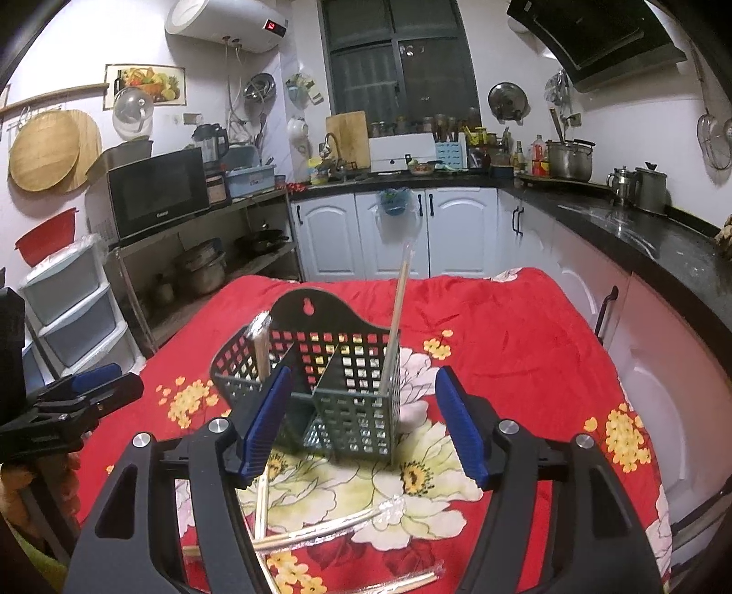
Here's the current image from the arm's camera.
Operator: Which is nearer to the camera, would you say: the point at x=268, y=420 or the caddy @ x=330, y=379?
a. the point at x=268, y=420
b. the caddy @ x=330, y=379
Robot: a
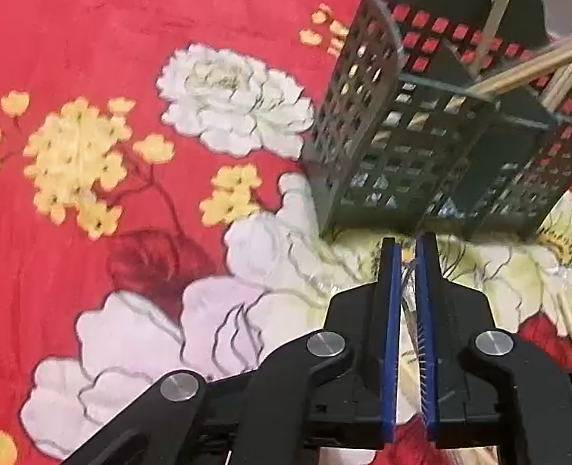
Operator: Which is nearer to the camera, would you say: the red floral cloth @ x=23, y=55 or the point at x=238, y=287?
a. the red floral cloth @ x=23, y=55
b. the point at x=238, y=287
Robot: b
